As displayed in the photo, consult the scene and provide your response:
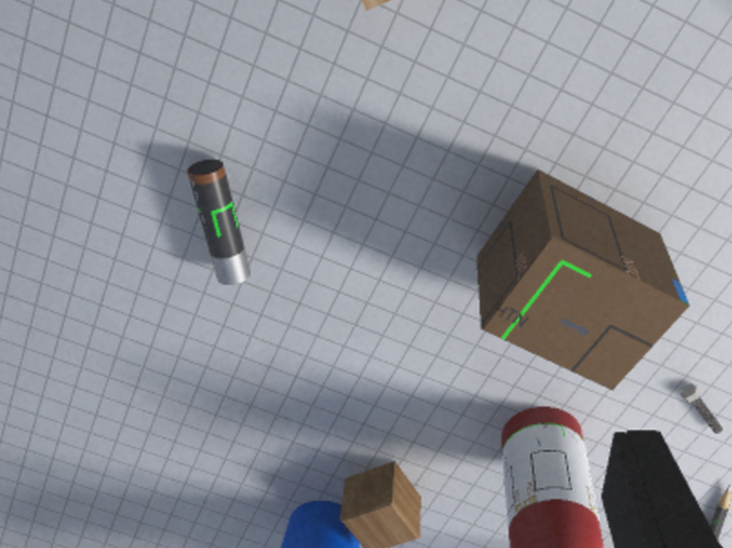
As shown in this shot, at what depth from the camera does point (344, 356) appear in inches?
19.87

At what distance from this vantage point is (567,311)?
395 millimetres

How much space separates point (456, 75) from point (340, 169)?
0.248 feet

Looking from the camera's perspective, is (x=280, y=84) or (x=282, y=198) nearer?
(x=280, y=84)

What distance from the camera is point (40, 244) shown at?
477mm

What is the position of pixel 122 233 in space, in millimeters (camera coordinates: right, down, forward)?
(-130, -22, 469)

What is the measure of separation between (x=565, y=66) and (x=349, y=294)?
0.168 metres

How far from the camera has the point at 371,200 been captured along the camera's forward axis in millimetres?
447

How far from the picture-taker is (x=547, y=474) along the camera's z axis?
46.8cm

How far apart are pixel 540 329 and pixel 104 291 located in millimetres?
245

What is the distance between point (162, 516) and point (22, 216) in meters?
0.236

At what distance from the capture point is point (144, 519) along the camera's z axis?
59.5 cm

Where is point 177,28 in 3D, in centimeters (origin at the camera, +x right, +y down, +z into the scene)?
(-8.7, -11.3, 40.6)

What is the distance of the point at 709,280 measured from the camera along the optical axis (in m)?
0.458

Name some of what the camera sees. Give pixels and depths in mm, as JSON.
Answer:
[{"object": "bottle", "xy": [551, 512], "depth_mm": 446}, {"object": "bolt", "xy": [694, 398], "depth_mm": 491}, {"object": "box", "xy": [576, 282], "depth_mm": 386}, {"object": "battery", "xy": [218, 220], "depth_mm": 440}, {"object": "block", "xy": [382, 508], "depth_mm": 520}]

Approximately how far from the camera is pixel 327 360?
507mm
